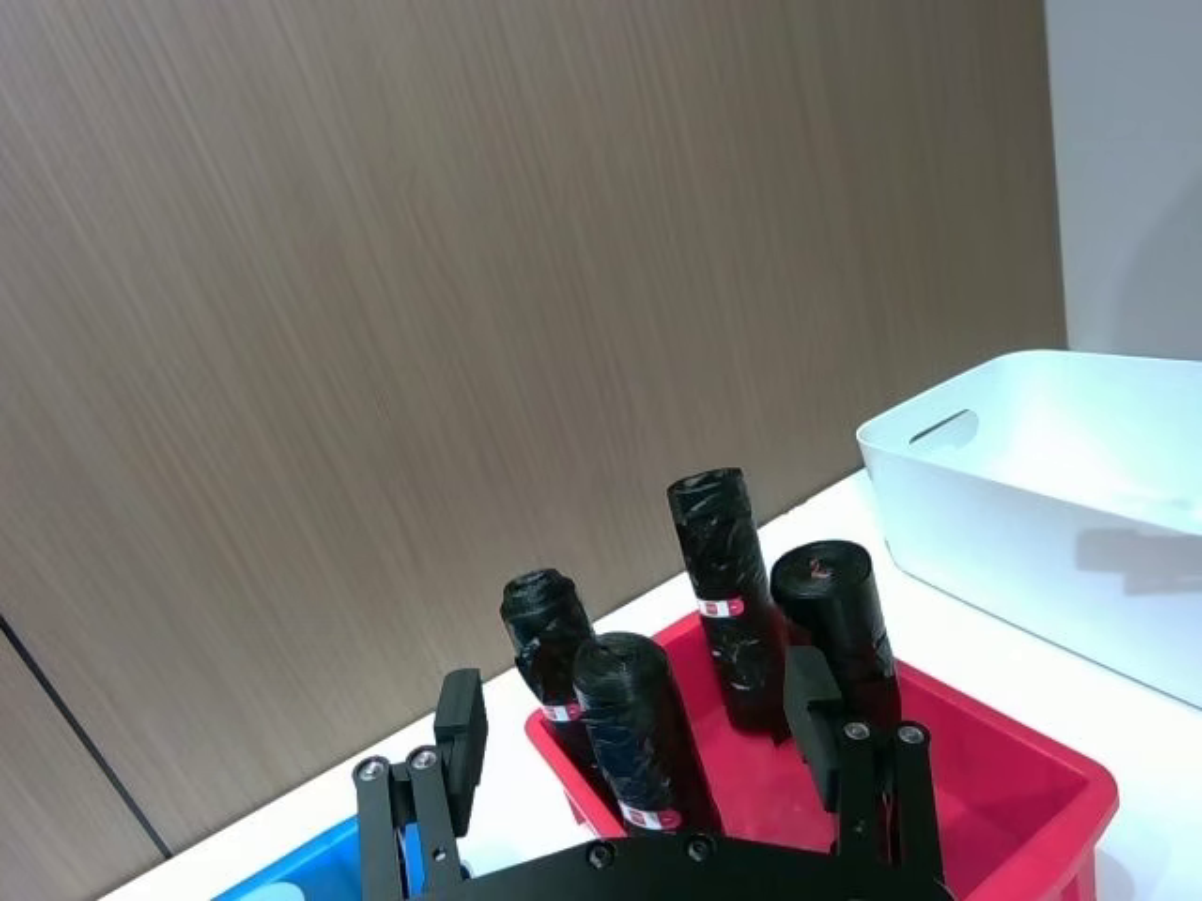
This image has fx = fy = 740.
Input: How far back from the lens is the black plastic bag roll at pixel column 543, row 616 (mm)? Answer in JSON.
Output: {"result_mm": 377}
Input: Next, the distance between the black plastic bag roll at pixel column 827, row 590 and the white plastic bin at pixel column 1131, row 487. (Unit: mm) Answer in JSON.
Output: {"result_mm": 405}
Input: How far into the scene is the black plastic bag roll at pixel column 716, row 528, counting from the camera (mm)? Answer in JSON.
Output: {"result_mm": 422}
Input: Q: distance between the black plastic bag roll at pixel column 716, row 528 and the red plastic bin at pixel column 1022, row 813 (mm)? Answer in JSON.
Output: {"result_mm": 196}
